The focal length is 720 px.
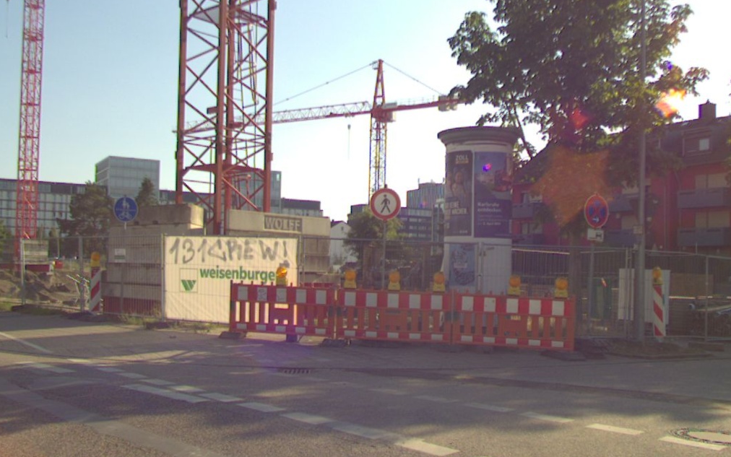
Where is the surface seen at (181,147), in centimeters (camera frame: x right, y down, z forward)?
(-547, -232, 2126)

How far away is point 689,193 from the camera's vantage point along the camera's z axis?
53.7 meters

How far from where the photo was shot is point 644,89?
1377cm

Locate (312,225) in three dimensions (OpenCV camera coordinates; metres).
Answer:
(-1.54, -0.07, 20.50)

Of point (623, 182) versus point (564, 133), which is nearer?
point (564, 133)

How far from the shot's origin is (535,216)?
15717 mm

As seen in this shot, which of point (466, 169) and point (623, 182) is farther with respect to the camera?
point (623, 182)

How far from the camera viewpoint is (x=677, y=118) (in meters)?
14.4

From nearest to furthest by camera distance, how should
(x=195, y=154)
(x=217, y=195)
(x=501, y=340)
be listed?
1. (x=501, y=340)
2. (x=217, y=195)
3. (x=195, y=154)

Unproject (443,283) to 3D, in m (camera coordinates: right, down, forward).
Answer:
(1.87, 1.28, 17.43)

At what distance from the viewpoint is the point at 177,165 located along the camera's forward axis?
21.2m

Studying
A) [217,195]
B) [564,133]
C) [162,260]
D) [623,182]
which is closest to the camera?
[564,133]

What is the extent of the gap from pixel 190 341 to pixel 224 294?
192 cm

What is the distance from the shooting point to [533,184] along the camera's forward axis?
16011 millimetres

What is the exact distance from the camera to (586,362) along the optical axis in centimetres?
1225

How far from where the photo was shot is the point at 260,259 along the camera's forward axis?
14360mm

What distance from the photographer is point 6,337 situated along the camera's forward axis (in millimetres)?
13295

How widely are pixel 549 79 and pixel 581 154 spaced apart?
1997 mm

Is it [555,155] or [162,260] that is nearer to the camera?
[555,155]

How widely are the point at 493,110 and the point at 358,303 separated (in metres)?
6.08

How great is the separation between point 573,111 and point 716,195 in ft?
140

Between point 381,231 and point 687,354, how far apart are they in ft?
146

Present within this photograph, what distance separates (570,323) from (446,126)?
4.93 metres
